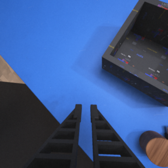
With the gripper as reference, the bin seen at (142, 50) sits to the right.
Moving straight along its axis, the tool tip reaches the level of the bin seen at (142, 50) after 10.4 cm.
